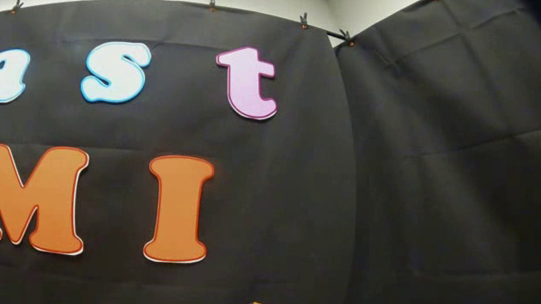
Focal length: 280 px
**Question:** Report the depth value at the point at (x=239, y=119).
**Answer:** 81.8 centimetres

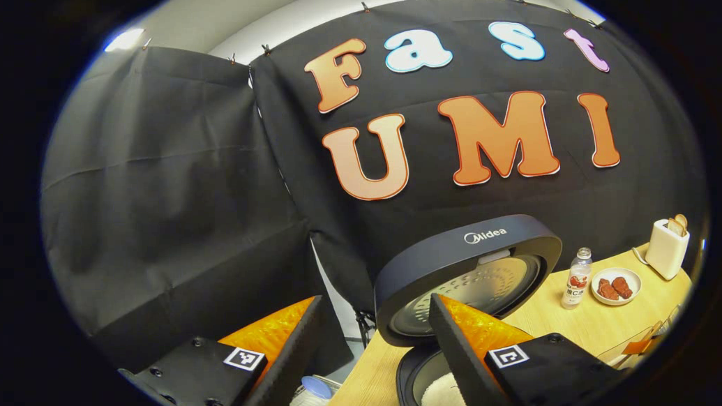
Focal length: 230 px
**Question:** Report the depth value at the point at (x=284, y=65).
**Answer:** 84.7 centimetres

